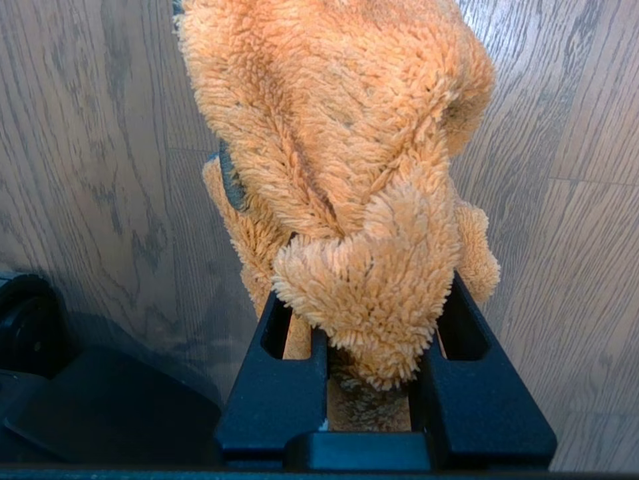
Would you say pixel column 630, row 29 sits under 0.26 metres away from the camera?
nope
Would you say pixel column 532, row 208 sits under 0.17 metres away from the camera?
nope
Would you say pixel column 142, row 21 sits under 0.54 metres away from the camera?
yep
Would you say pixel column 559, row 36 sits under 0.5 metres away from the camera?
yep
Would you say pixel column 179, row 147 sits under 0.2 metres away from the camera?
nope
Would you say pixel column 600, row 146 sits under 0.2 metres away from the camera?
nope
